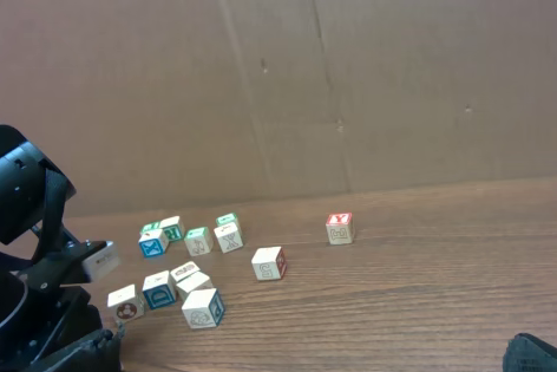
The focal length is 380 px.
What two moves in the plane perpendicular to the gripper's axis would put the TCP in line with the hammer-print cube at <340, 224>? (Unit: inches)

Right: 0.8 inches, down: 5.9 inches.

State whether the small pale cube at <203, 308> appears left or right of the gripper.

Left.

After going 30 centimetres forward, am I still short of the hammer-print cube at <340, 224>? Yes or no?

Yes.

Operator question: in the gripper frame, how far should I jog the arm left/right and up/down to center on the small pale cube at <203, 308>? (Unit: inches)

Left: 4.9 inches, down: 7.2 inches.

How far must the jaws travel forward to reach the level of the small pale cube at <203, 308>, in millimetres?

244 millimetres.

